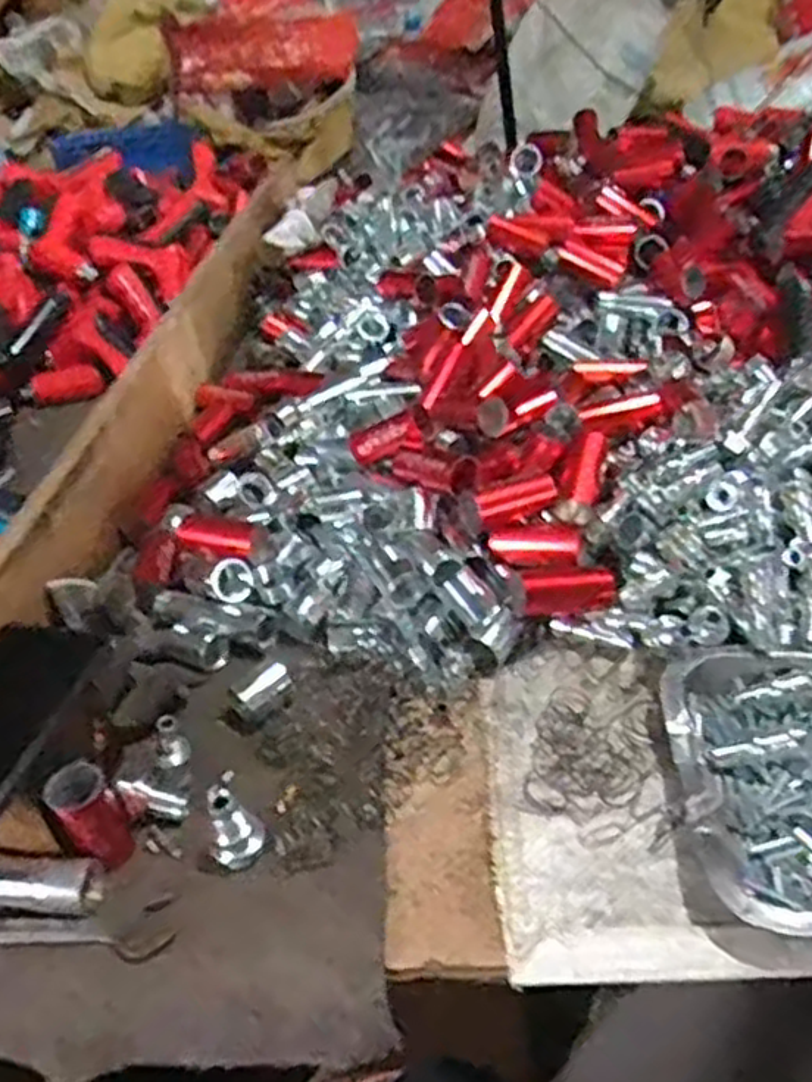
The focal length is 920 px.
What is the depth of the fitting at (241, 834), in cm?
49.5
